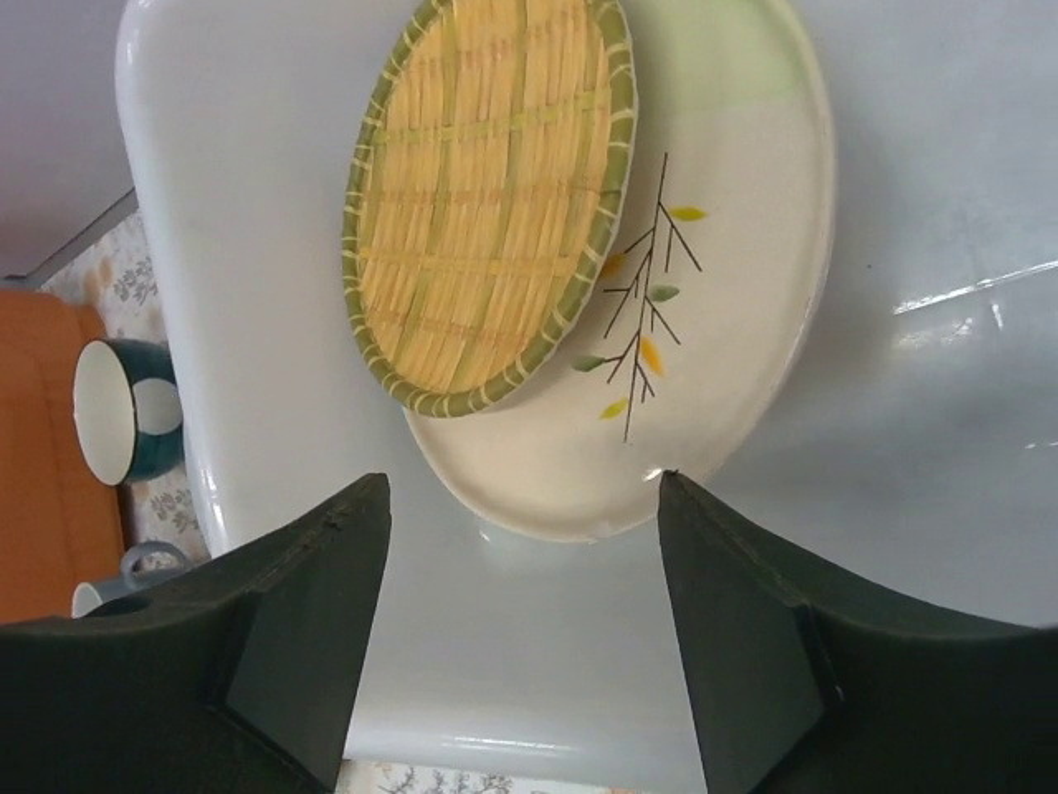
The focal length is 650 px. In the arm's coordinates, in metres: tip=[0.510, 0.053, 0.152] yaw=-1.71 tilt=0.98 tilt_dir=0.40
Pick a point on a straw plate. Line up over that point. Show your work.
Straw plate: pixel (493, 156)
Spot straight below the gripper: (663, 451)
Error right in the image ≈ -0.077 m
Error up in the image ≈ 0.106 m
Image right, in the arm's axes = (cos(yaw), sin(yaw)) = (cos(-1.71), sin(-1.71)) = (-0.139, -0.990)
Image up, in the arm's axes = (-sin(yaw), cos(yaw)) = (0.990, -0.139)
Move = error right × image right + error up × image up = -0.077 × (-0.139, -0.990) + 0.106 × (0.990, -0.139) = (0.116, 0.061) m
Target = tip + move = (0.510, 0.053) + (0.116, 0.061) = (0.626, 0.114) m
Length of the move = √(0.116² + 0.061²) = 0.131 m
Lined up before moving (within 0.02 m)? 0.131 ≥ 0.02, so no
